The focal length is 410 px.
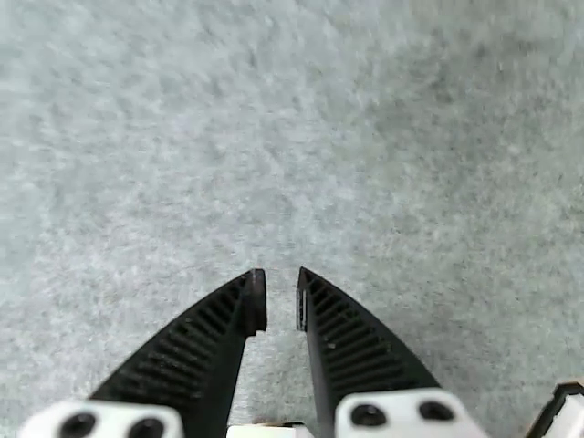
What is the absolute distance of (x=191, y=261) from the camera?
247 millimetres

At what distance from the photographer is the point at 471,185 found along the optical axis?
0.239 meters

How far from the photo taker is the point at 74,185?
24.0 cm

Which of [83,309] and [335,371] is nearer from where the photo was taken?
[335,371]

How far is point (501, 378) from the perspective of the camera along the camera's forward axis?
0.845ft

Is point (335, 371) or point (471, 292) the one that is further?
point (471, 292)

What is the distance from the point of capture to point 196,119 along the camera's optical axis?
233mm

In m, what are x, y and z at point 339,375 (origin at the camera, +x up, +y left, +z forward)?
(-0.033, -0.012, 0.086)

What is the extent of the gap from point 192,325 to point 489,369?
0.737 ft

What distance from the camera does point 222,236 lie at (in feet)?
0.801

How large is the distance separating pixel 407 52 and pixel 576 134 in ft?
0.350

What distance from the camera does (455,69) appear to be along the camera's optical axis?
0.228m

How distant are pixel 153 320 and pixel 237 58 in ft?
0.527

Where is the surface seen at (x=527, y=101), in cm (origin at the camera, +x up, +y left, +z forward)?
(6.2, -13.6, 23.1)

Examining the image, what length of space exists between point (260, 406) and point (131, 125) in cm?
18.5

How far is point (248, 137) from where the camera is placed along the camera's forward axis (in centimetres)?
23.5

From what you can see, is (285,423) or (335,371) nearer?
(335,371)

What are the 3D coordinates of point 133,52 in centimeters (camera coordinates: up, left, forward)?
(8.8, 8.0, 22.7)

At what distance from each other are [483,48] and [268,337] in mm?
203

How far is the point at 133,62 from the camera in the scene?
228mm

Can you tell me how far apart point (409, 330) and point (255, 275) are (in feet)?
0.521
